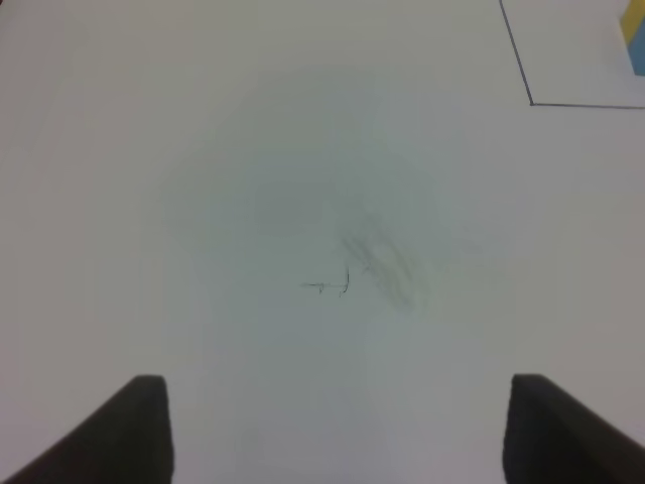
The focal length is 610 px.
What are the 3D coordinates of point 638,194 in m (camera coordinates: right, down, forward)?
(0.243, -0.034, 0.474)

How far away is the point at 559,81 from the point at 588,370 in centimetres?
27.8

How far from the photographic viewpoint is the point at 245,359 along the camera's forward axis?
37.9 centimetres

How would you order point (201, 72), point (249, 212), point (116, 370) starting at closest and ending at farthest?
point (116, 370) → point (249, 212) → point (201, 72)

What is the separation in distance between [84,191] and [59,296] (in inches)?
3.47

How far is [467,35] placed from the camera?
0.578 meters

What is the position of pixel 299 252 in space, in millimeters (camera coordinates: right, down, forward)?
(-15, 10, 425)

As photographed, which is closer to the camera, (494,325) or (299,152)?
(494,325)

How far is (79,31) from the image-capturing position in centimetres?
55.2

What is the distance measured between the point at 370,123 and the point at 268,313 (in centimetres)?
19.2

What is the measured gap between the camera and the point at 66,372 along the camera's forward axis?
36.9 centimetres

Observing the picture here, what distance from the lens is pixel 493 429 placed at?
0.360m

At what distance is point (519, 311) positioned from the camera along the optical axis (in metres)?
0.407

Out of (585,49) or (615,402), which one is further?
(585,49)

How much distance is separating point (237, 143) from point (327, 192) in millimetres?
85

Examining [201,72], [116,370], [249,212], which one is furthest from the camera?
[201,72]

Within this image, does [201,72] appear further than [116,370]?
Yes

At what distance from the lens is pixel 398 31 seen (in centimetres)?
57.4

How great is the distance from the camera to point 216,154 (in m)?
0.474

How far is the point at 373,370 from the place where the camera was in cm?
37.8

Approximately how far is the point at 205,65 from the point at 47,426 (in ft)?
1.049

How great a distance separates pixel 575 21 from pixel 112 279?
0.487 metres

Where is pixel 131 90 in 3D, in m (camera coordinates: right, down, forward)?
(-0.157, -0.123, 0.511)
